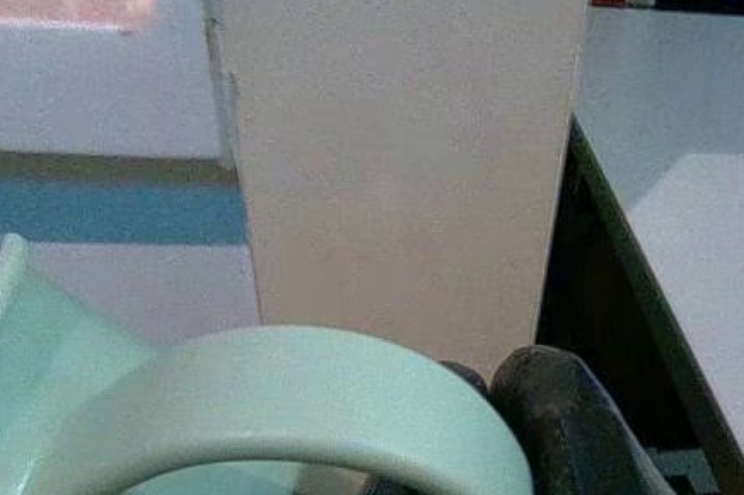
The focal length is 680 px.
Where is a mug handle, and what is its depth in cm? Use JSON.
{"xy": [277, 391], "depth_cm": 6.1}
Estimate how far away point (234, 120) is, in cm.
20.4
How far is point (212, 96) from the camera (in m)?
0.198
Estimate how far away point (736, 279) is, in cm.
27.7
